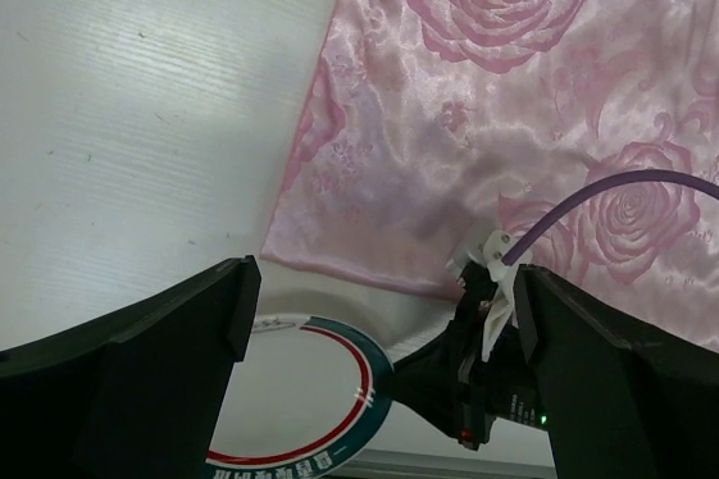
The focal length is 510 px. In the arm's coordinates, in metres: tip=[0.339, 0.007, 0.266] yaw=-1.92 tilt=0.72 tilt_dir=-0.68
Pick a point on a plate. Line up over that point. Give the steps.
Plate: pixel (303, 410)
Going straight down, the gripper lands at: (308, 173)
Error right in the picture: about -0.010 m
Error up in the picture: about -0.208 m
Picture right, in the arm's axes = (cos(yaw), sin(yaw)) = (cos(-1.92), sin(-1.92)) = (-0.342, -0.940)
Picture up, in the arm's axes = (-sin(yaw), cos(yaw)) = (0.940, -0.342)
Move = error right * picture right + error up * picture up = -0.010 * (-0.342, -0.940) + (-0.208) * (0.940, -0.342) = (-0.192, 0.081) m
New position = tip + move = (0.339, 0.007) + (-0.192, 0.081) = (0.147, 0.088) m
Distance to move = sqrt((-0.192)^2 + 0.081^2) = 0.208 m
Lined up to begin with (within 0.02 m)? 0.208 >= 0.02, so no
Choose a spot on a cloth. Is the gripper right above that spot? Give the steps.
Cloth: pixel (522, 53)
Going straight down, the gripper lands at: (308, 173)
Error right in the picture: about 0.171 m
Error up in the picture: about 0.093 m
Picture right, in the arm's axes = (cos(yaw), sin(yaw)) = (cos(-1.92), sin(-1.92)) = (-0.342, -0.940)
Picture up, in the arm's axes = (-sin(yaw), cos(yaw)) = (0.940, -0.342)
Move = error right * picture right + error up * picture up = 0.171 * (-0.342, -0.940) + 0.093 * (0.940, -0.342) = (0.029, -0.193) m
New position = tip + move = (0.339, 0.007) + (0.029, -0.193) = (0.368, -0.186) m
Distance to move = sqrt(0.029^2 + (-0.193)^2) = 0.195 m
Lined up (within 0.02 m)? 0.195 >= 0.02, so no
